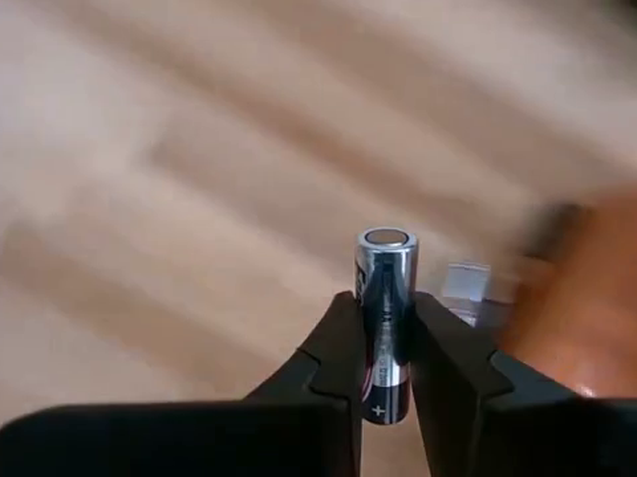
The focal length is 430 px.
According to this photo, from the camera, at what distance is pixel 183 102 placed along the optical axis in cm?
21.6

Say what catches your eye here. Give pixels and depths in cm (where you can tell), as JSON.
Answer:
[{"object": "silvery battery", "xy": [385, 300], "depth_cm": 9.2}, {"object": "silvery end cap", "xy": [388, 241]}]

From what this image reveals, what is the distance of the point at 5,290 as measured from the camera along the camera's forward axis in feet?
0.76

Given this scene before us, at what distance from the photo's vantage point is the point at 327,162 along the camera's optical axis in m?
0.22

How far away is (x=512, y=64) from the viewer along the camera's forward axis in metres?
0.21

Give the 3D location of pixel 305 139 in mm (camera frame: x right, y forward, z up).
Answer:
(-6, 217, 49)

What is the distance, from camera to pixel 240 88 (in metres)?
0.21

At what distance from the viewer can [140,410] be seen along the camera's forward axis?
0.04 metres

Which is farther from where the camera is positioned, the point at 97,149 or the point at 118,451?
the point at 97,149

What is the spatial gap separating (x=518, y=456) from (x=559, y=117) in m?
0.21

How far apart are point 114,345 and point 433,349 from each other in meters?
0.20

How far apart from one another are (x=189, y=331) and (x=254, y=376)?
0.04 meters

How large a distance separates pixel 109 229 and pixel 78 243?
1.7cm

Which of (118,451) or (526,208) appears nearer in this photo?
(118,451)

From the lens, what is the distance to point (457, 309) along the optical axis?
0.742 ft

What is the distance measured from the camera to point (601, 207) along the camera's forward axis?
217 millimetres

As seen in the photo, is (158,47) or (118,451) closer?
(118,451)

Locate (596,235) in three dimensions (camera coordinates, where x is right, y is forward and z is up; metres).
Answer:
(0.149, 0.219, 0.002)
